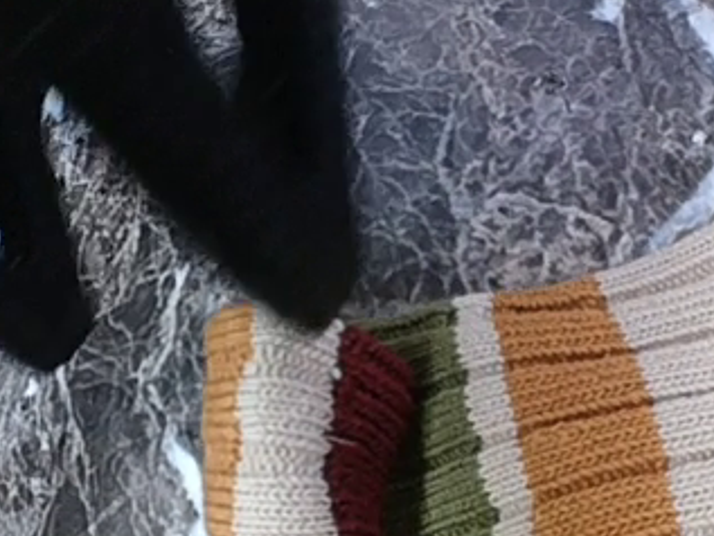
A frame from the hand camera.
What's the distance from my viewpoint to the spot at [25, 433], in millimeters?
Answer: Approximately 150 mm.
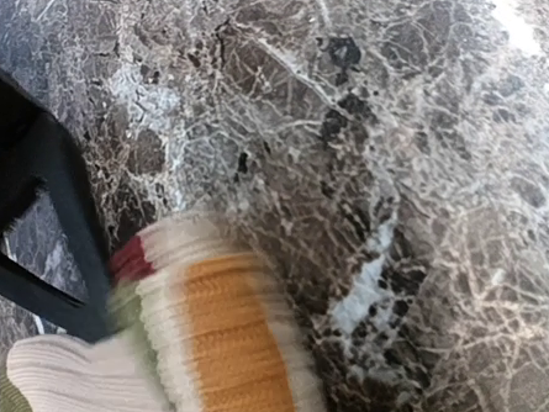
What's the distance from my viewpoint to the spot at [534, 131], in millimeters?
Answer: Approximately 75 mm.
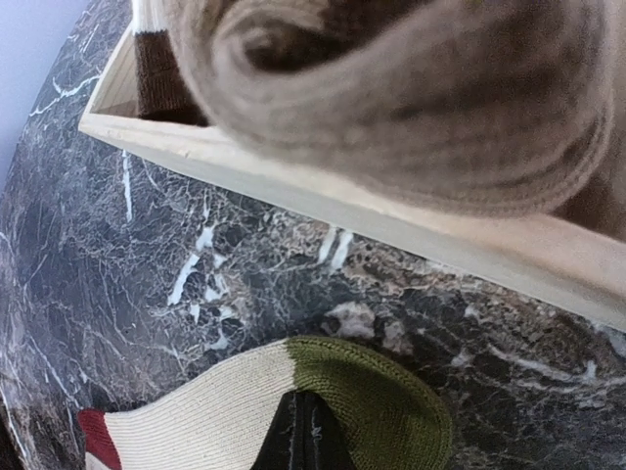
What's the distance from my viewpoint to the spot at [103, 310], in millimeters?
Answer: Approximately 156 mm.
